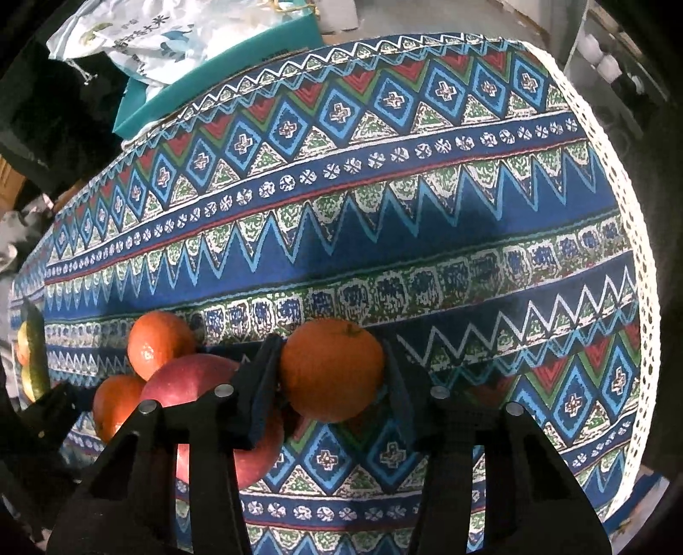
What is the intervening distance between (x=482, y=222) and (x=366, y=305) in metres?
0.077

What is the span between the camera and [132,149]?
6.68 inches

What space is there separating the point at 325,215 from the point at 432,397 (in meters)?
0.110

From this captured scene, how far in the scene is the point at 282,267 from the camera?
0.149 m

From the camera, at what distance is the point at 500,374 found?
0.349 feet

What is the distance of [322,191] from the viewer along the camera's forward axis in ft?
0.489

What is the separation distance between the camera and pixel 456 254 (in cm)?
12.5

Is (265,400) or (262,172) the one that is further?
(262,172)

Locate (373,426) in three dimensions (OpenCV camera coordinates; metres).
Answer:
(0.022, 0.079, 0.121)

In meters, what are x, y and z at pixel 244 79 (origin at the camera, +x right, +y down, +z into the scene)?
(-0.067, -0.153, 0.155)

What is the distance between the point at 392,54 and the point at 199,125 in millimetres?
154

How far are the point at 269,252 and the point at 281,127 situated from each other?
0.287 feet

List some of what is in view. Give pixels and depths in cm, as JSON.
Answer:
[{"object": "patterned tablecloth", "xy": [383, 214], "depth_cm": 13.9}, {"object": "teal box", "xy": [215, 70], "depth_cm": 24.7}]

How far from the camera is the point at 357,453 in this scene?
0.119 metres

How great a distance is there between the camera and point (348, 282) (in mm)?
138

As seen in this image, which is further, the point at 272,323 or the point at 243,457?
the point at 272,323

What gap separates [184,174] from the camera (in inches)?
6.67
